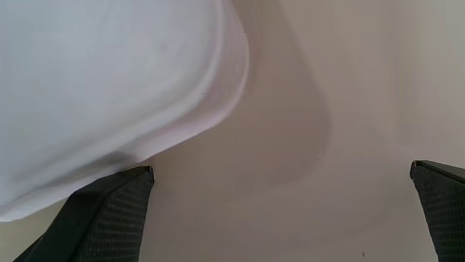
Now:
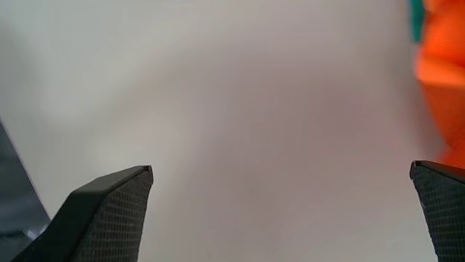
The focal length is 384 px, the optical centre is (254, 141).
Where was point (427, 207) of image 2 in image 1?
on the gripper
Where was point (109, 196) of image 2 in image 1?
on the gripper
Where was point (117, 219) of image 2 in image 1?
on the gripper
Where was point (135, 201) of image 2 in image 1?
on the gripper
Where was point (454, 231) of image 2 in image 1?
on the gripper
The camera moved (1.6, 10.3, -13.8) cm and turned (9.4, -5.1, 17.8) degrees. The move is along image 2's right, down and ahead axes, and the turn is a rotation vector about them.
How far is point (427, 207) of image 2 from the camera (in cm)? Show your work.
Match in image 1: it moves with the camera, so can't triangulate
Depth ≈ 9.6 cm
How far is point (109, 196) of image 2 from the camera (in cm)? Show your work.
Match in image 1: it moves with the camera, so can't triangulate
Depth ≈ 7.4 cm
